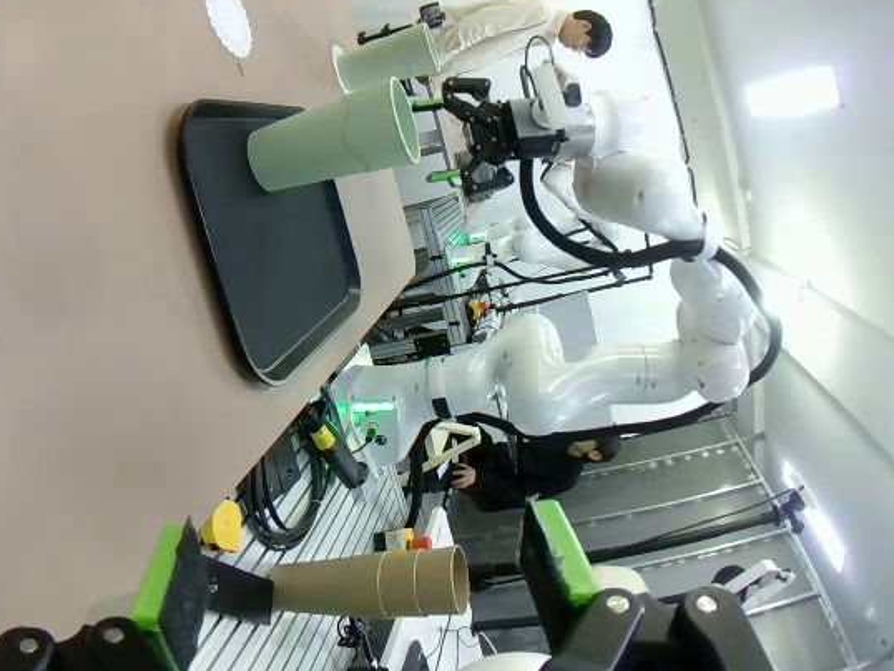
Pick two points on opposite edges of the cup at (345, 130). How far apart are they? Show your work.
True span: about 16.1 cm
Edge pixels: (248, 150), (413, 117)
Span in pixels = sqrt((413 - 248)^2 + (150 - 117)^2) = 168 px
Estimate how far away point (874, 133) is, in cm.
198.7
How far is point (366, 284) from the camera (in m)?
0.879
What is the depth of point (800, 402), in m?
3.121
